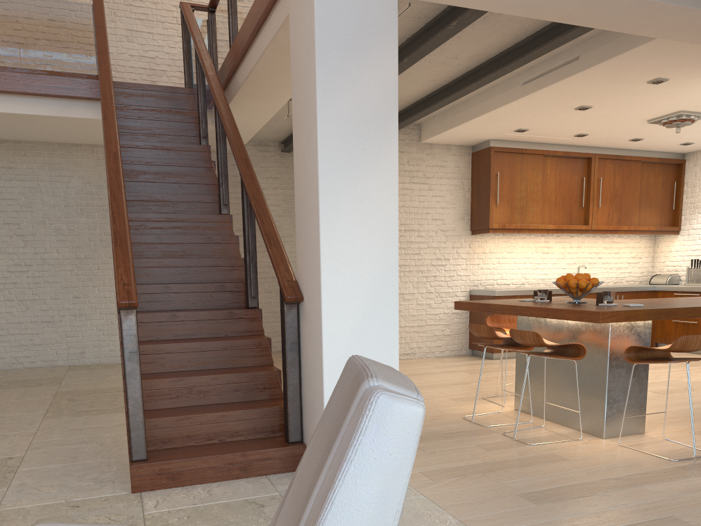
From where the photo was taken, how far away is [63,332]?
8.02 m

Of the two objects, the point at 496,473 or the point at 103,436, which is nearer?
the point at 496,473

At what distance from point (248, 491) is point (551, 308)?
2.29 metres

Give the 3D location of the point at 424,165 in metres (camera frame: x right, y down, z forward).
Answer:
(0.96, -1.24, 8.24)

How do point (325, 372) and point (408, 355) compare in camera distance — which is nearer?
point (325, 372)

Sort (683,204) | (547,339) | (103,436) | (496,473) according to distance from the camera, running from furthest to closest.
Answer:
1. (683,204)
2. (547,339)
3. (103,436)
4. (496,473)

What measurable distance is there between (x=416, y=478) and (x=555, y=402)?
5.66ft

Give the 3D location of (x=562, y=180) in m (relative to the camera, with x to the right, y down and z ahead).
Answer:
(2.88, -1.09, 8.57)

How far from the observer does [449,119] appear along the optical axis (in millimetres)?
7556

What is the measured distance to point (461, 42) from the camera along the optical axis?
5.44m

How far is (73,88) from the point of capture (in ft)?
22.3

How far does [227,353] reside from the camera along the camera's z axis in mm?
4082

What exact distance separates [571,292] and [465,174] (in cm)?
416

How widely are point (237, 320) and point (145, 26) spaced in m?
5.71

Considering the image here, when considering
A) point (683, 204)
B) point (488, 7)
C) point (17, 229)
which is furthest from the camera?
point (683, 204)

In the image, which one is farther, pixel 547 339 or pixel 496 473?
pixel 547 339

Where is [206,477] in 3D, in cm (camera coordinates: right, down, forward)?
(-82, 120, 327)

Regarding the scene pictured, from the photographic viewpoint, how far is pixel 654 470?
3.39 m

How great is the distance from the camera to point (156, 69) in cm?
858

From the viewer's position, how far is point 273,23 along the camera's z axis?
4.76 m

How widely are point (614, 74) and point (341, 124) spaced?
11.2 ft

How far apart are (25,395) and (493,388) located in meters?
4.75

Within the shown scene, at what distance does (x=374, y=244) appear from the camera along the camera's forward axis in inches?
130
